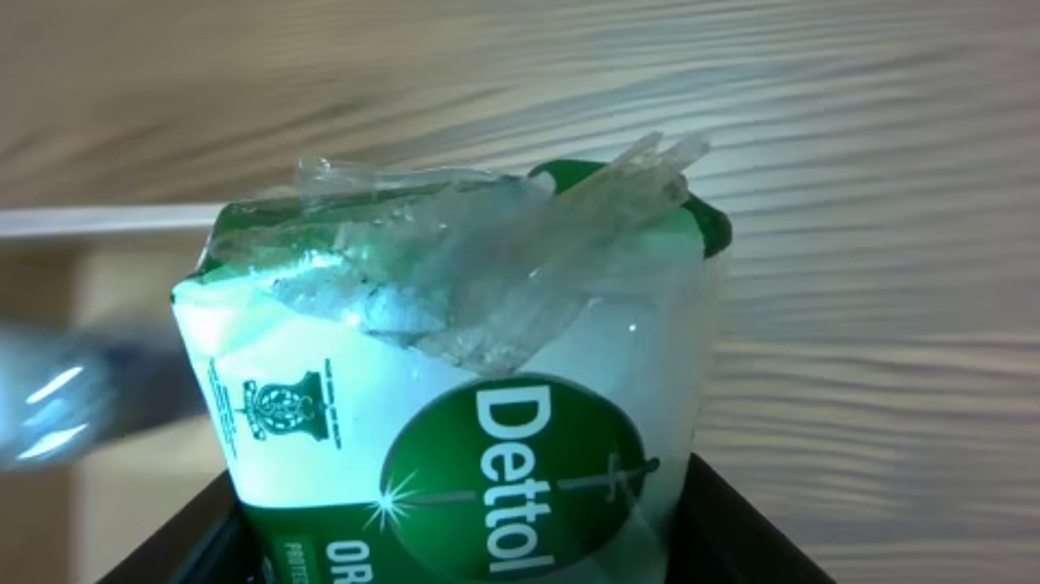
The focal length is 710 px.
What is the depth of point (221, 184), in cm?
35.9
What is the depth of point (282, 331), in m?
0.064
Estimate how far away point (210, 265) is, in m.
0.066
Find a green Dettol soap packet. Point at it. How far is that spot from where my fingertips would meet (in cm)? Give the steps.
Where the fingertips would meet: pixel (466, 493), depth ≈ 9.5 cm
Green Dettol soap packet: pixel (457, 484), depth ≈ 6.9 cm
Forward = object depth - fingertip depth = 6.9 - 9.5 = -2.6 cm
Right of the fingertips ≈ -0.1 cm
Down from the fingertips ≈ -1.0 cm
Total distance = √(forward² + right² + down²) = √((-2.6)² + (-0.1)² + (-1.0)²) = 2.8 cm
